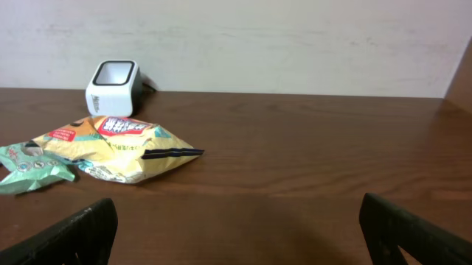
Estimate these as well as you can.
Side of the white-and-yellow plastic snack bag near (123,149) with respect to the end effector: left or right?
left
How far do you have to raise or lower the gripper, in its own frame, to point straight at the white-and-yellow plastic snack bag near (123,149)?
9 cm down
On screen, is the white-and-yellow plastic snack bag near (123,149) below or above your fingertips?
above
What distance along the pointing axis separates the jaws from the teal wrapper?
19 cm
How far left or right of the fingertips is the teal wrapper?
26 cm left
